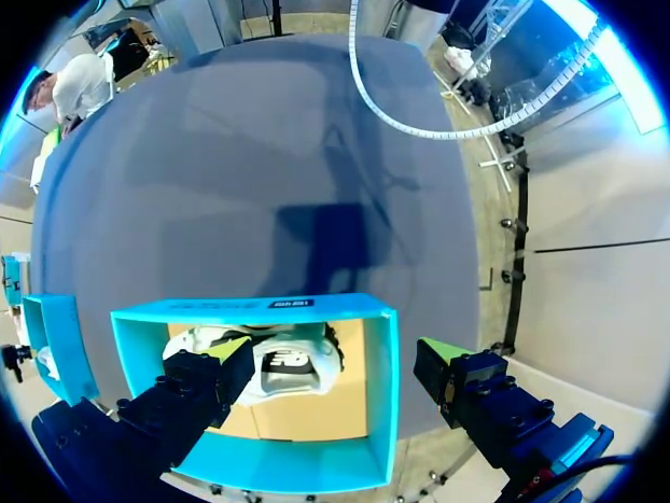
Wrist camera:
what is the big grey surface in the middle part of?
table

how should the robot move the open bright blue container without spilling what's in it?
hold it by both sides and keep it level while lifting gently.

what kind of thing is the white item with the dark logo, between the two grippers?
sneaker

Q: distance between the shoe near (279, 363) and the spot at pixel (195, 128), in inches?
Approx. 18.3 inches.

